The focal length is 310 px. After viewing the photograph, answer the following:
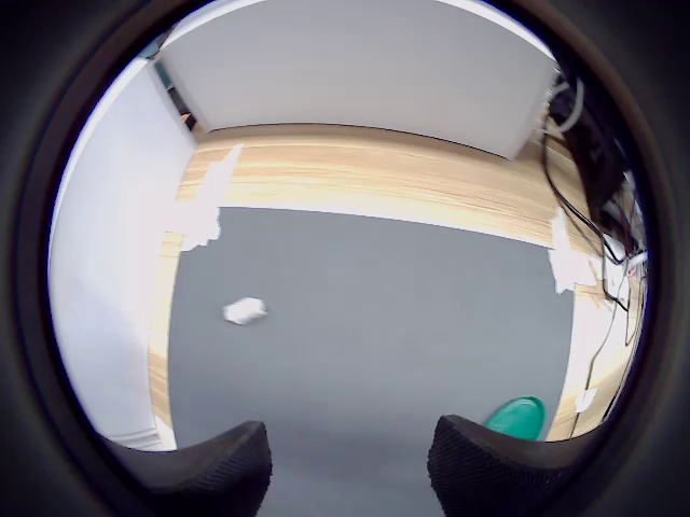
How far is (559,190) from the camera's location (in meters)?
0.246

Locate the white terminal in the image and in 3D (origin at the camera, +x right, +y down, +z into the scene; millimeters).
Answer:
[245,310], at (-75, 32, 212)

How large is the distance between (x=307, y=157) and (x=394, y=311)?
0.516 ft

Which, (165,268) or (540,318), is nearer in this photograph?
(540,318)

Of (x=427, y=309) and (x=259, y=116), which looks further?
(x=259, y=116)

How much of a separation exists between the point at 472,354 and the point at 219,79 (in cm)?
32.3

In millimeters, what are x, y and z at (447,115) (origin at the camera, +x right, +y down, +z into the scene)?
(88, -134, 222)

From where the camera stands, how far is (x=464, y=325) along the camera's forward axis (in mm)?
217

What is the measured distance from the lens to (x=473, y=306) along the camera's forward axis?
0.221 metres

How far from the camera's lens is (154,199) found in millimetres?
227

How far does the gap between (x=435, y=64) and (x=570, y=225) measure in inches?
8.87

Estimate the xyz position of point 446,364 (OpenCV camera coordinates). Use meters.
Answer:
(0.075, 0.074, 0.210)

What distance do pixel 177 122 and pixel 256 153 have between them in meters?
0.110

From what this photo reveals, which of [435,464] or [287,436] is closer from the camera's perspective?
[435,464]

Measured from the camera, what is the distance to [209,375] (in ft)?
0.711

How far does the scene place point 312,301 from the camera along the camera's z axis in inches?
9.04

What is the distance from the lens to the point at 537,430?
0.575ft

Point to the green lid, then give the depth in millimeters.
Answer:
(516,414), 187 millimeters

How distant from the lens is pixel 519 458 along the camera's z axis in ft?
0.116
